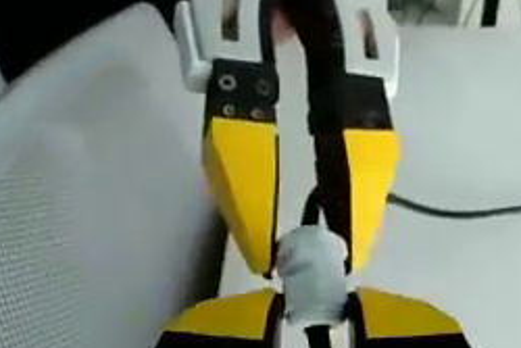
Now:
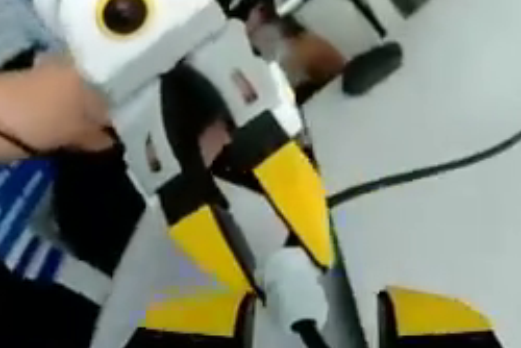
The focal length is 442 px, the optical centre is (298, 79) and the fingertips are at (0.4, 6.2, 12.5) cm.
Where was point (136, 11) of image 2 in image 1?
out of view
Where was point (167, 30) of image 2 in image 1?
out of view
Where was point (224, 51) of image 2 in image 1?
out of view
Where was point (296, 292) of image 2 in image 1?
[329, 284]
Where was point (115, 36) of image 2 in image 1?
out of view
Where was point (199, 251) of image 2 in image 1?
[239, 172]
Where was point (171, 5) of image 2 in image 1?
out of view
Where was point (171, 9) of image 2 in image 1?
out of view
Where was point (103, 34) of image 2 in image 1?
out of view
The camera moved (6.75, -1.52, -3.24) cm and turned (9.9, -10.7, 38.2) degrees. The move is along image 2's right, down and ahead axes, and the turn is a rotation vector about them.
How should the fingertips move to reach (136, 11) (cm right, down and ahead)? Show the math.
Match in image 1: out of view, so can't triangulate
Depth: about 19.0 cm
Right of the camera: about -7.4 cm
Down from the camera: about -3.1 cm
Offset = (right, down, depth) - fingertips = (-7.4, -3.1, 19.0) - (0.4, 6.2, 12.5) = (-7.8, -9.3, 6.5) cm
If I closed now, would that point be between the fingertips? no
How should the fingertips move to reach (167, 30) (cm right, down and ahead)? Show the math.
Match in image 1: out of view, so can't triangulate
Depth: about 19.9 cm
Right of the camera: about -6.1 cm
Down from the camera: about -2.3 cm
Offset = (right, down, depth) - fingertips = (-6.1, -2.3, 19.9) - (0.4, 6.2, 12.5) = (-6.5, -8.5, 7.4) cm
If I closed now, would that point be between the fingertips? no
